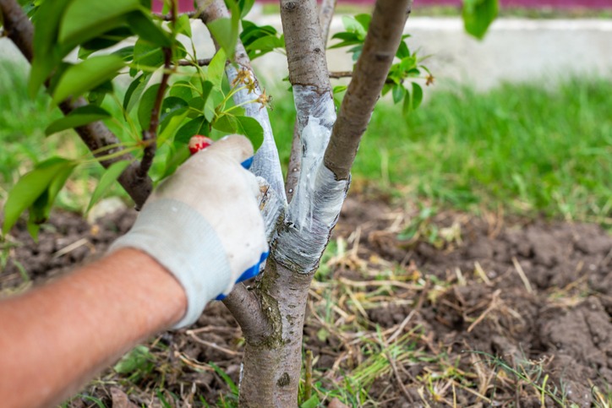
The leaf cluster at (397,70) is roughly 108 mm across.
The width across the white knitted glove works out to 98 mm.
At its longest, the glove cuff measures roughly 85 mm.
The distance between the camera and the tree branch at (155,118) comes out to 714 mm.
